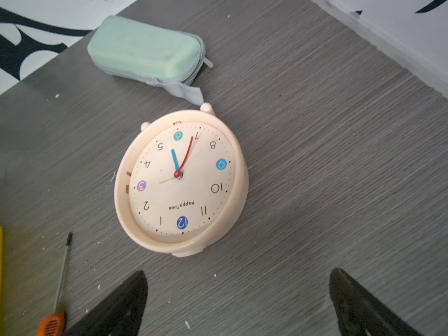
[request] Would the cream clock survive a crop that discards everything to the left of the gripper?
[reply] no
[request] When packing items in order from the camera's right side to its left side, would the gripper be packed before the cream clock?
[reply] yes
